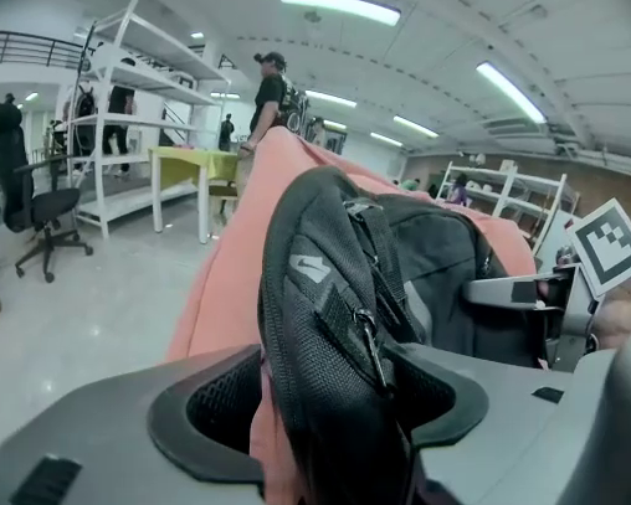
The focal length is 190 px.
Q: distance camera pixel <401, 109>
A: 3894 mm
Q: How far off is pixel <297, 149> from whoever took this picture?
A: 270 mm
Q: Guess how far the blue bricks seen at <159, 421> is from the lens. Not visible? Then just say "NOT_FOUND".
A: NOT_FOUND
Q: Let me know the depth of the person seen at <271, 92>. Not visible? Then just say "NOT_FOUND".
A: 1171 mm
